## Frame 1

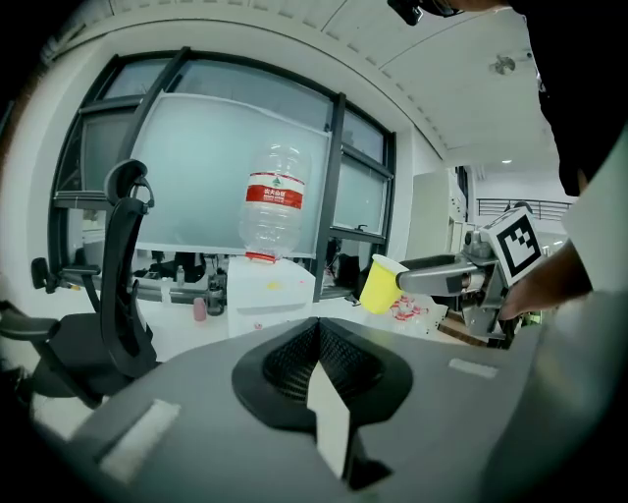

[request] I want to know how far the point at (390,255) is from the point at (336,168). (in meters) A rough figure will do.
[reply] That's roughly 1.15m.
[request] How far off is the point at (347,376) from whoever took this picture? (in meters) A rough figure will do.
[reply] Roughly 0.07m from the viewpoint.
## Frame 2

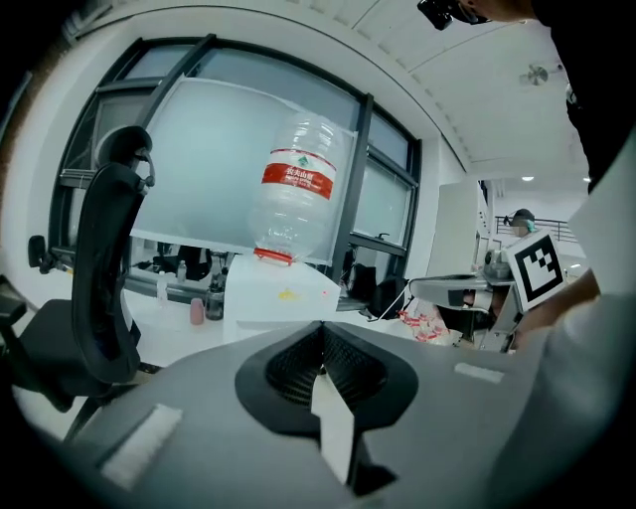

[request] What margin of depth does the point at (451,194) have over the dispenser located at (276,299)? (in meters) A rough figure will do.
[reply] Roughly 0.84m.
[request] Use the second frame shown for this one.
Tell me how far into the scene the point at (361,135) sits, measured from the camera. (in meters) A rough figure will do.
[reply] Estimated at 1.09m.
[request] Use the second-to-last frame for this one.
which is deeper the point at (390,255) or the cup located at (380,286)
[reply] It's the point at (390,255).
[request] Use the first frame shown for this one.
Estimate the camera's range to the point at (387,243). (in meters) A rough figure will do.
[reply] Roughly 1.69m.
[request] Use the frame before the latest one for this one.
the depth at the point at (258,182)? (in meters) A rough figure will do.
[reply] I'd estimate 0.44m.
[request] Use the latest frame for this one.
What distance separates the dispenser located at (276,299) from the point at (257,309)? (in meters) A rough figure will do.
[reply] About 0.05m, straight-line.
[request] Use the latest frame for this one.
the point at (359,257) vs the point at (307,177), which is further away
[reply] Looks like the point at (359,257).
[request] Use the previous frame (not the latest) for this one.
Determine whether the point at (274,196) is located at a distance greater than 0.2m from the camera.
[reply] Yes
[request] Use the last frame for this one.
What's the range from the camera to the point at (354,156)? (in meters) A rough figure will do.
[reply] Close to 1.14m.
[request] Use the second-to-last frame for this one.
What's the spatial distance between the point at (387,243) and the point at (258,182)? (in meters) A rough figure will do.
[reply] ~1.63m
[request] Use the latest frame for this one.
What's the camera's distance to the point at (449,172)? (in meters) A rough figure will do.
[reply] Its depth is about 1.42m.
